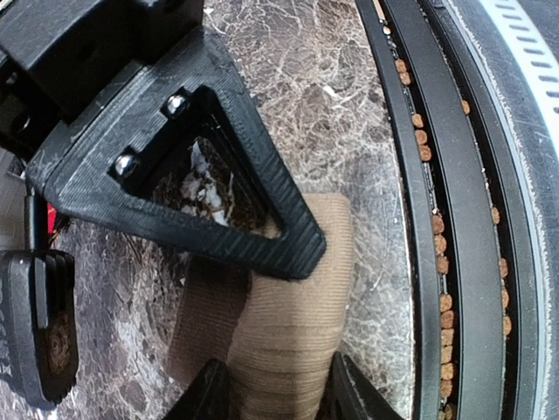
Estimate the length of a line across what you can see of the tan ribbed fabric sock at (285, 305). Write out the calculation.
Real span ~ 3.2 cm
Edge pixels: (249, 294), (342, 323)
Apparent span = sqrt((342 - 249)**2 + (323 - 294)**2) = 97 px
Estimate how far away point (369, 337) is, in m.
0.106
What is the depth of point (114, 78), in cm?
6.6
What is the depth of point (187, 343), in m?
0.118
